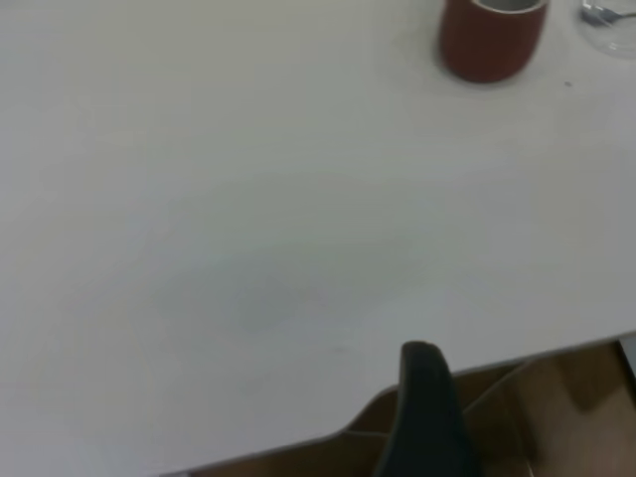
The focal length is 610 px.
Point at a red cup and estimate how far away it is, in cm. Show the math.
Location: (492, 41)
Endpoints: (438, 41), (538, 41)
Span in pixels = 538 − 438 = 100 px
Real span ≈ 8.7 cm
Distance = focal length × real span ÷ span in pixels = 610 × 8.7 ÷ 100 = 53.1 cm
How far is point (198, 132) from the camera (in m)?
0.544
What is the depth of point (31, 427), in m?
0.434
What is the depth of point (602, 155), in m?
0.544
